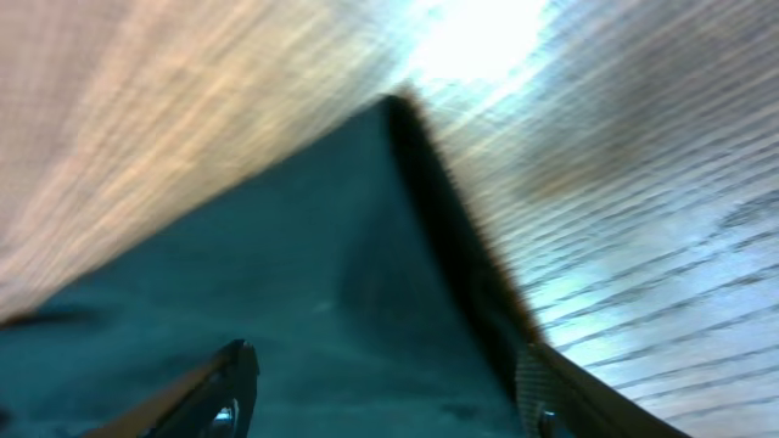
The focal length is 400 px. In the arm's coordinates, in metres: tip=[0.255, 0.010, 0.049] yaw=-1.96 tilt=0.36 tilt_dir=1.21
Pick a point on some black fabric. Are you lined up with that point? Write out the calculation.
Black fabric: pixel (293, 268)
Spot straight below the gripper: (443, 251)
Offset right in the image ~ -0.065 m
Offset up in the image ~ -0.021 m
Image right, in the arm's axes = (cos(yaw), sin(yaw)) = (cos(-1.96), sin(-1.96)) = (-0.379, -0.925)
Image up, in the arm's axes = (-sin(yaw), cos(yaw)) = (0.925, -0.379)
Move = offset right * image right + offset up * image up = -0.065 * (-0.379, -0.925) + (-0.021) * (0.925, -0.379) = (0.005, 0.068) m
New position = tip + move = (0.255, 0.010) + (0.005, 0.068) = (0.260, 0.078) m
Distance to move = sqrt(0.005**2 + 0.068**2) = 0.068 m
Lined up (within 0.02 m)? 0.068 >= 0.02, so no
